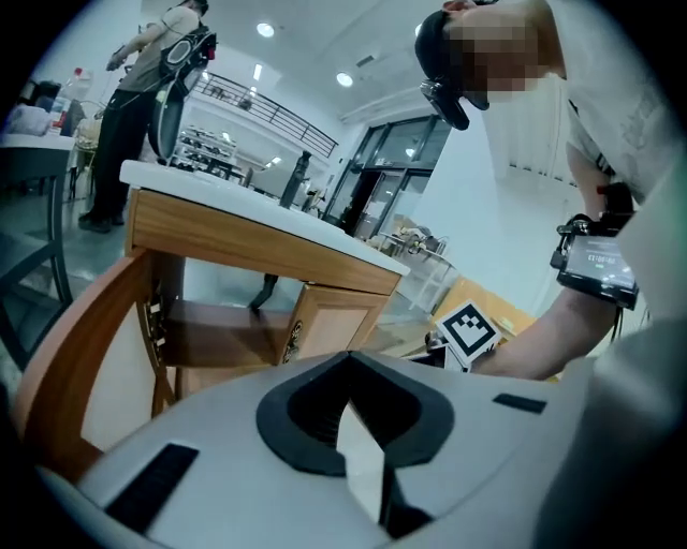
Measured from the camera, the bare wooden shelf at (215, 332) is 35 cm away.
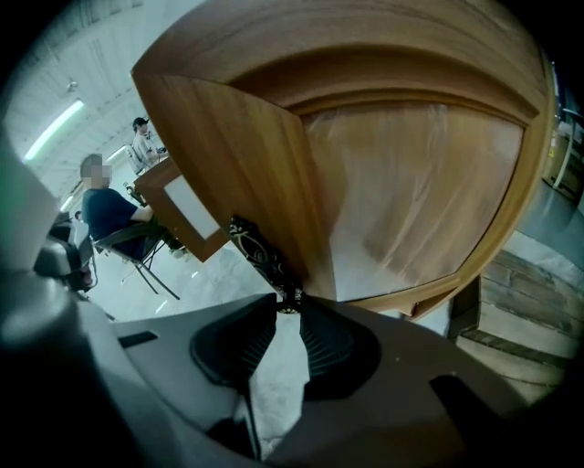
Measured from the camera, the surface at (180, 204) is 29 cm away.
